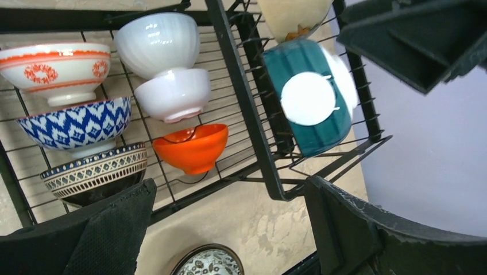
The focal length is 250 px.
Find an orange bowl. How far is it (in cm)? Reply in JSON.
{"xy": [190, 148], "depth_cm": 32.2}
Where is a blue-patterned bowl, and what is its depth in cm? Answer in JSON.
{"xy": [78, 130], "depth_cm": 24.8}
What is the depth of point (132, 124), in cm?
38.0
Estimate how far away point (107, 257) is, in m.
0.095
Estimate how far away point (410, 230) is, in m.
0.069
